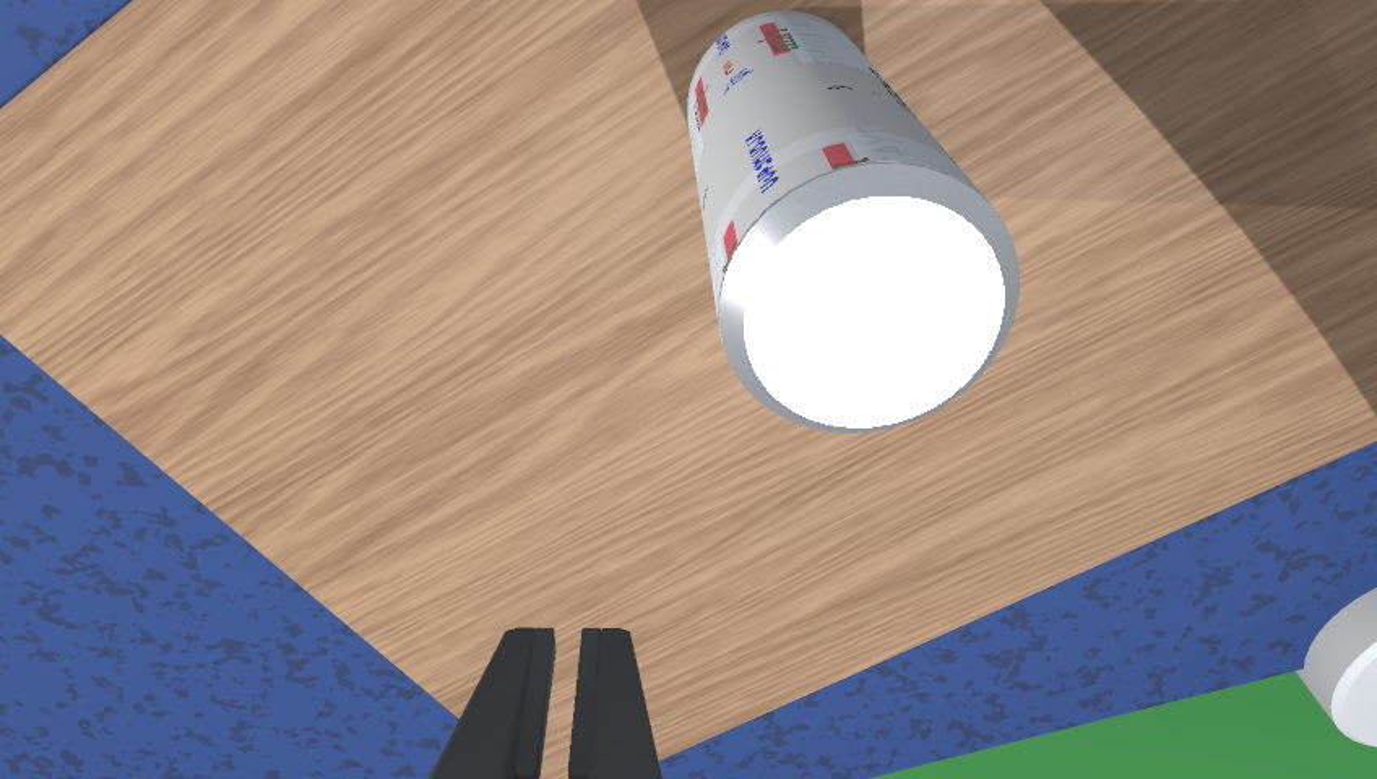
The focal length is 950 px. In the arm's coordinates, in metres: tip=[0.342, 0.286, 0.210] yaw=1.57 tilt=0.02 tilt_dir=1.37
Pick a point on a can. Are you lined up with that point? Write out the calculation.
Can: at (840, 232)
Spot straight below the gripper: (610, 124)
Gap right in the picture ~ 0.041 m
Gap up in the picture ~ 0.023 m, ignoring height (the point only appears below the landing spot because of the viewpoint)
Picture right, in the arm's axes = (cos(yaw), sin(yaw)) = (cos(1.57), sin(1.57)) = (0.001, 1.000)
Picture up, in the arm's axes = (-sin(yaw), cos(yaw)) = (-1.000, 0.001)
Move = gap right * picture right + gap up * picture up = 0.041 * (0.001, 1.000) + 0.023 * (-1.000, 0.001) = (-0.023, 0.041) m
Goal = tip + move = (0.342, 0.286) + (-0.023, 0.041) = (0.319, 0.327) m
Length of the move = sqrt((-0.023)**2 + 0.041**2) = 0.047 m
Lined up (within 0.02 m)? 0.047 >= 0.02, so no
